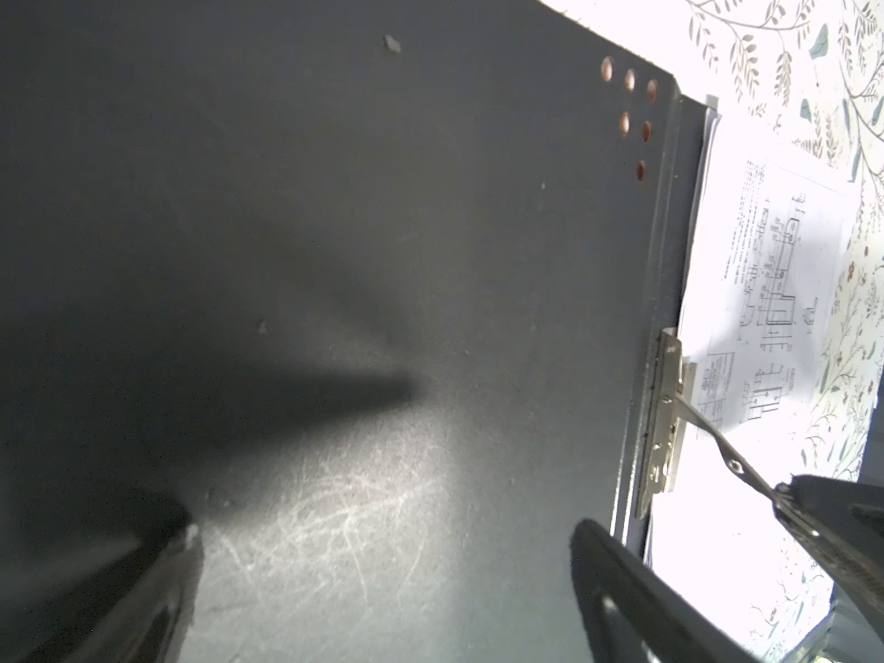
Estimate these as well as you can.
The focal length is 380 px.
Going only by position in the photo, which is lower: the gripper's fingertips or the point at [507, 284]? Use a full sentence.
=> In the photo, the gripper's fingertips appear lower than the point at [507, 284].
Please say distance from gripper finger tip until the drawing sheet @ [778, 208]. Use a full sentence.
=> From the fingertips, the distance to the drawing sheet @ [778, 208] comes to 30.5 centimeters.
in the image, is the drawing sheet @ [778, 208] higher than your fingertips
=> Yes.
